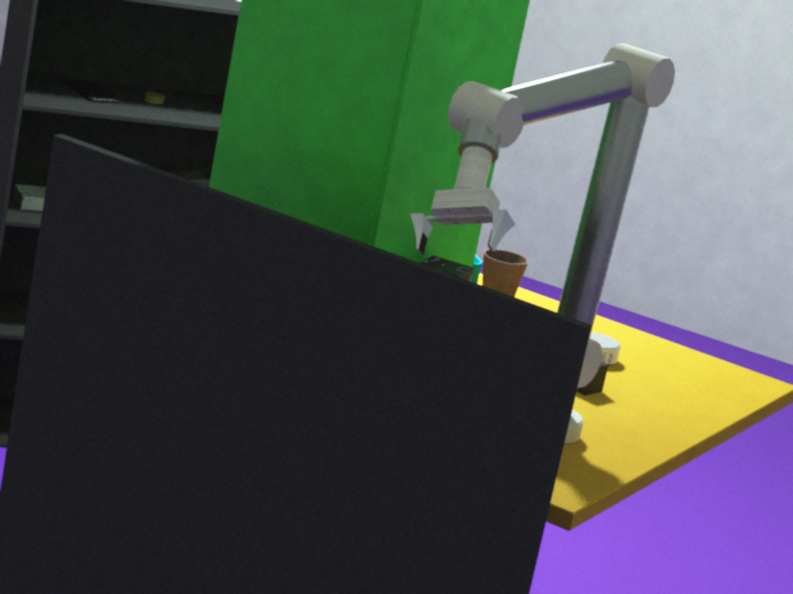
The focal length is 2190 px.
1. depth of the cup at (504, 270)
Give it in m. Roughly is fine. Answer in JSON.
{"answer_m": 4.1}
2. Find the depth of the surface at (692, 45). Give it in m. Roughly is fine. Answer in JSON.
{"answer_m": 6.6}
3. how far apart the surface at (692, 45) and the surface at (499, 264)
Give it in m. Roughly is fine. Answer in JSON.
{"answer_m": 2.7}
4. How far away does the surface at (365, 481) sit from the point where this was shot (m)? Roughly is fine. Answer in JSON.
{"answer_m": 3.2}
